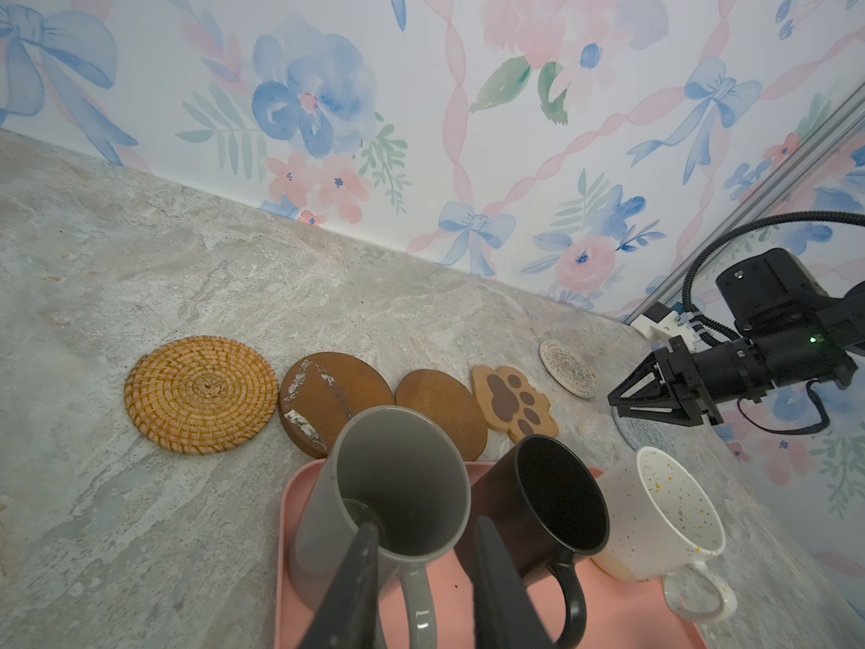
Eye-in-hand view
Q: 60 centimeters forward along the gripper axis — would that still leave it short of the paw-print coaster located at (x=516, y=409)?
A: no
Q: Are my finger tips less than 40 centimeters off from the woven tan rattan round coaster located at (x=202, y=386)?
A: yes
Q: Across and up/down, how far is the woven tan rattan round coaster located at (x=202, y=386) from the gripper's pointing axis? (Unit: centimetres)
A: The alignment correction needed for the woven tan rattan round coaster located at (x=202, y=386) in the tool frame is 17.2 centimeters left and 7.9 centimeters down.
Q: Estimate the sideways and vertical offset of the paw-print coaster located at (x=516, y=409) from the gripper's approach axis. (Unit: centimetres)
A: The alignment correction needed for the paw-print coaster located at (x=516, y=409) in the tool frame is 12.4 centimeters right and 19.3 centimeters down.
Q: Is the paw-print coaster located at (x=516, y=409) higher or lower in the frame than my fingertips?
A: In the frame, the paw-print coaster located at (x=516, y=409) appears higher than the fingertips.
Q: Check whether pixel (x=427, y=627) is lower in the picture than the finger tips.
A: Yes.
